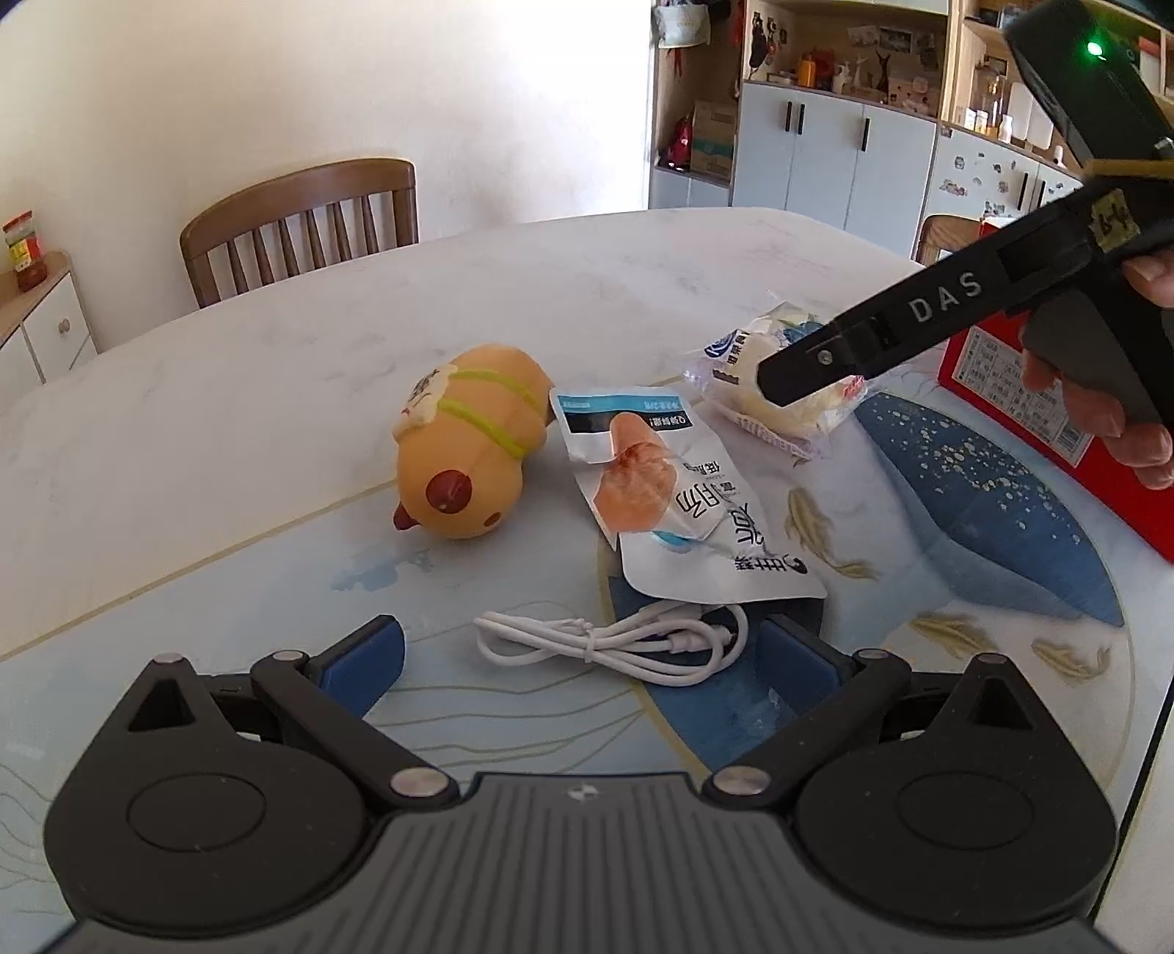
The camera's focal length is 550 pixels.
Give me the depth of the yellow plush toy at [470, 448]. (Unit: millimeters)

165 millimeters

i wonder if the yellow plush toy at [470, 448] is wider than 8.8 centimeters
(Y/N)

N

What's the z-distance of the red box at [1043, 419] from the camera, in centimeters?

23.1 centimeters

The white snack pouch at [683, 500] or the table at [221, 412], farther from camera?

the table

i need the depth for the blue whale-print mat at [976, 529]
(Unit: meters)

0.194 meters

